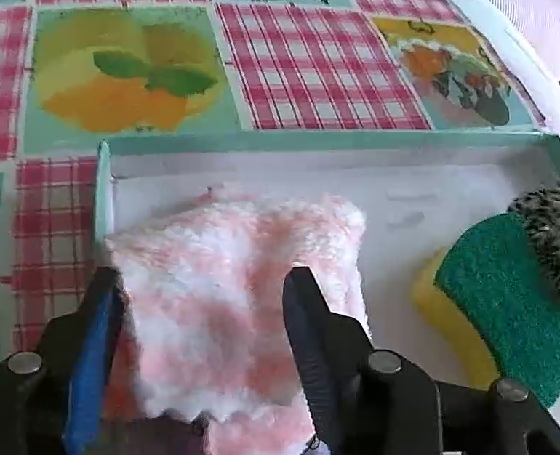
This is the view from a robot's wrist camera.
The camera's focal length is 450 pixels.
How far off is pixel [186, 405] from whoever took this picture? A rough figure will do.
The depth is 11 cm.
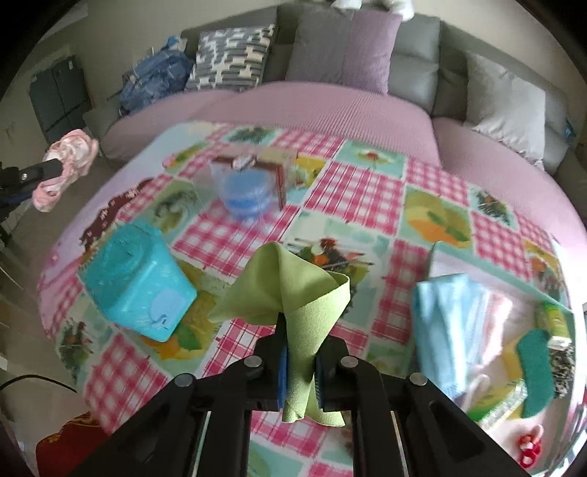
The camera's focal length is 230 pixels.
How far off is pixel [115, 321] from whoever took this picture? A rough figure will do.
The depth is 12 cm.
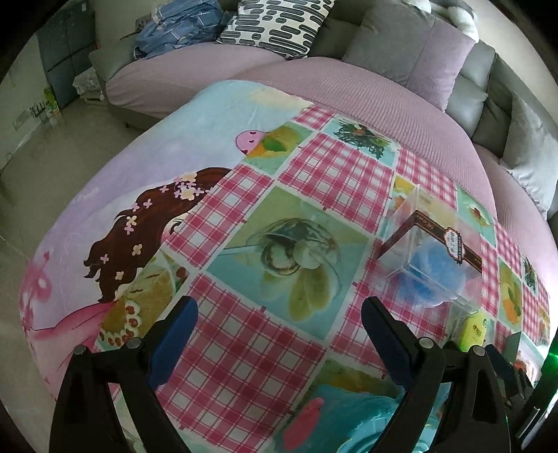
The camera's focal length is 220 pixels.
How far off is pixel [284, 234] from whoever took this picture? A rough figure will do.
The depth is 20 cm.
